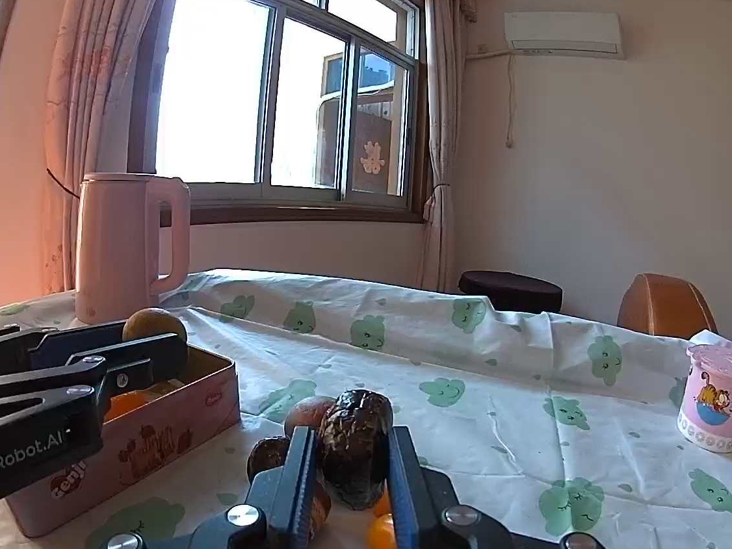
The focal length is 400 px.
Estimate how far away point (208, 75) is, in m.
1.24
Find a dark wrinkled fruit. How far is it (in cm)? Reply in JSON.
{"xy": [354, 428], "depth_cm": 11.8}
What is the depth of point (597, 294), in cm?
207.7
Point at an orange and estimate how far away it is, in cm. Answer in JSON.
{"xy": [379, 534], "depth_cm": 17.8}
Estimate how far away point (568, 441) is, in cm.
28.6
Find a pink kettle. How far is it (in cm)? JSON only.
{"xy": [119, 214], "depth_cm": 46.0}
